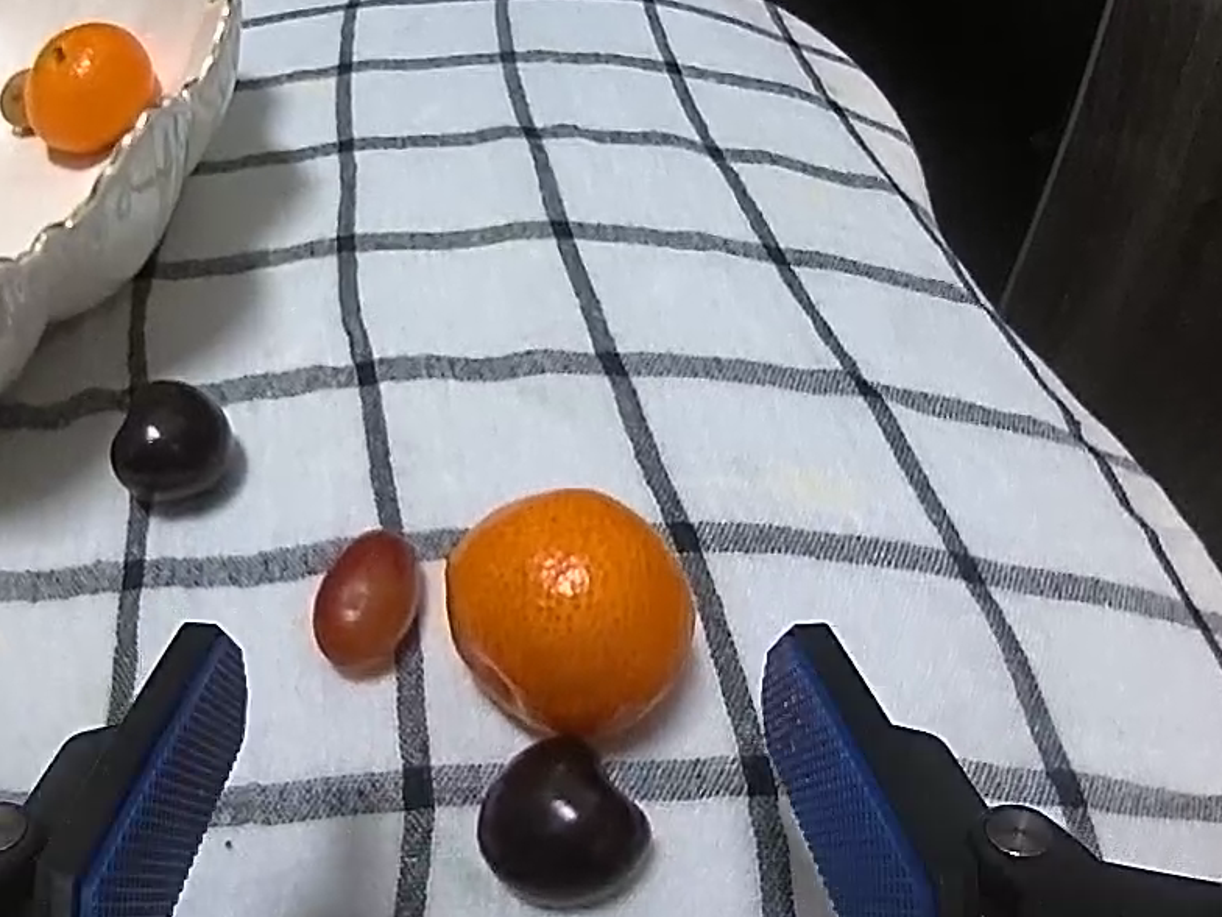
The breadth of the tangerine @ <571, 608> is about 3.9cm.
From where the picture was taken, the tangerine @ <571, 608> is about 14.8cm away.
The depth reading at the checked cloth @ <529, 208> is 27.8cm.
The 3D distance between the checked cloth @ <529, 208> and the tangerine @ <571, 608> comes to 15.6cm.
